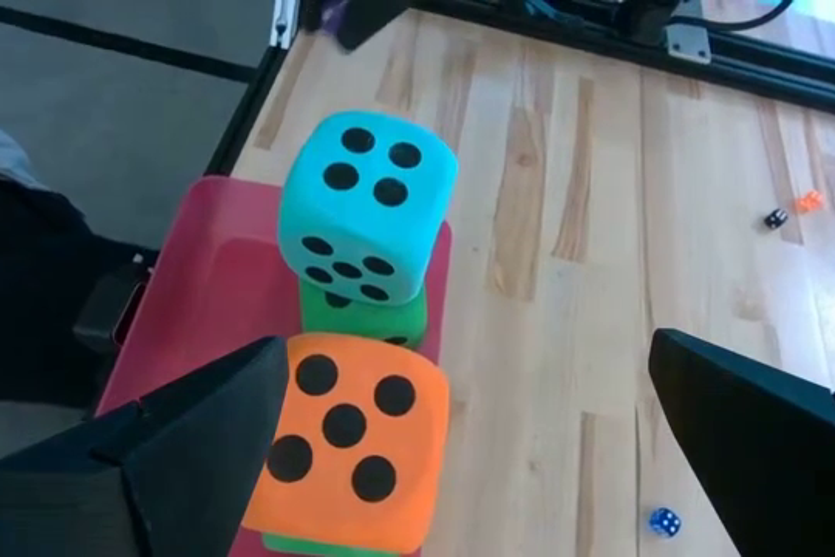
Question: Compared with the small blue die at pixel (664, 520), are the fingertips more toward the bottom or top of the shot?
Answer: top

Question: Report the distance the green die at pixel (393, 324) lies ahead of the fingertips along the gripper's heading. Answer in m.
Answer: 0.183 m

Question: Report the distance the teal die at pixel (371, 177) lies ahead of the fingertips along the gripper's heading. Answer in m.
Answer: 0.156 m

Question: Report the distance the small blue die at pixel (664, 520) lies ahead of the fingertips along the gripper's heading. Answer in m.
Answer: 0.169 m

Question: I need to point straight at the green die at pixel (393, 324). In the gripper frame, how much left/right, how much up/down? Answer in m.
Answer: left 0.035 m, down 0.080 m

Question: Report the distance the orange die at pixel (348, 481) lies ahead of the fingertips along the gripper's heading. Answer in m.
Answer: 0.053 m

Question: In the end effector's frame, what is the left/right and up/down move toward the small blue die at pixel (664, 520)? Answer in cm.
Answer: right 14.9 cm, down 22.4 cm

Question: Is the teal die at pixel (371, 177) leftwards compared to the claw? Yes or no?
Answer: yes

